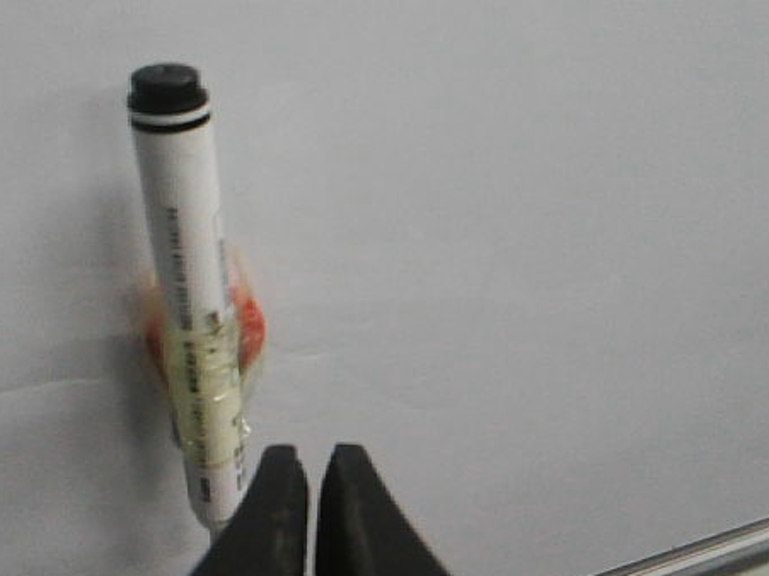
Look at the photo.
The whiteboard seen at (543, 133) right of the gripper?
Yep.

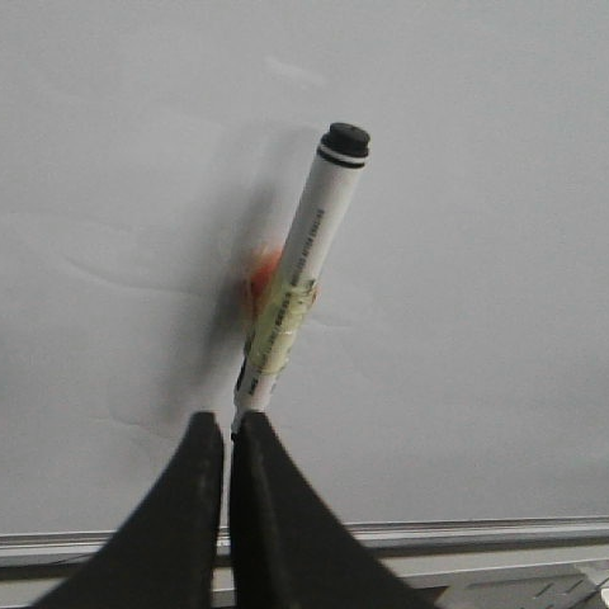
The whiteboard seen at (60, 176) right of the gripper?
Nope.

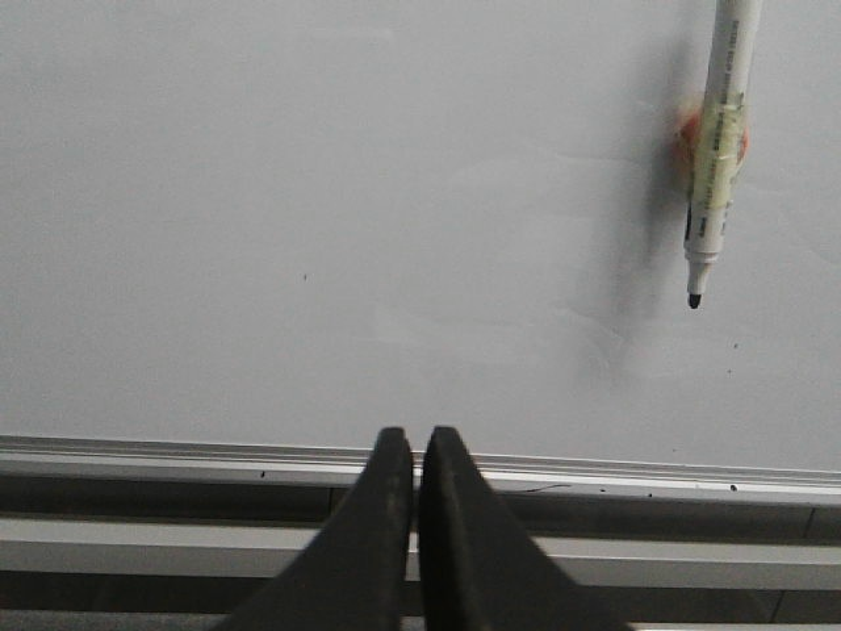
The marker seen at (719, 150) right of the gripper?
Yep.

